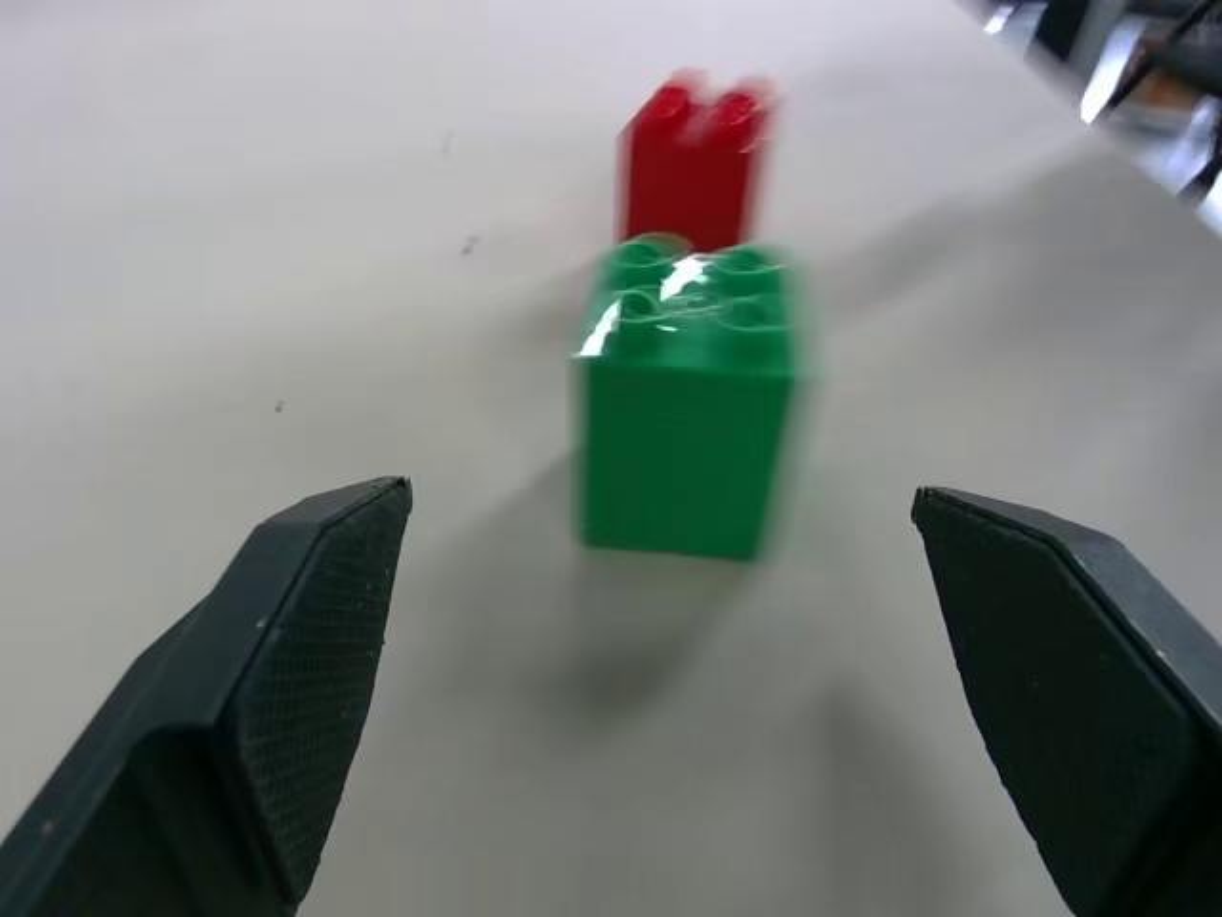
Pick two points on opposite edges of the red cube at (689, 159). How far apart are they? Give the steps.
True span ≈ 3.3 cm
Opposite edges: (620, 149), (756, 170)
Span in pixels = √((756 - 620)² + (170 - 149)²) = 138 px
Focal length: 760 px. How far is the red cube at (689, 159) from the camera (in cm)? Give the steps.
Distance from the camera = focal length · true span / span in pixels = 760 · 3.3 / 138 = 18.2 cm
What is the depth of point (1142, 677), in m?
0.061
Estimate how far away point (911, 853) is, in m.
0.085
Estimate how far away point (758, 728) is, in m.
0.102
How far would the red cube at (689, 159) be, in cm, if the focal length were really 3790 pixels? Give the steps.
Distance from the camera = focal length · true span / span in pixels = 3790 · 3.3 / 138 = 90.6 cm
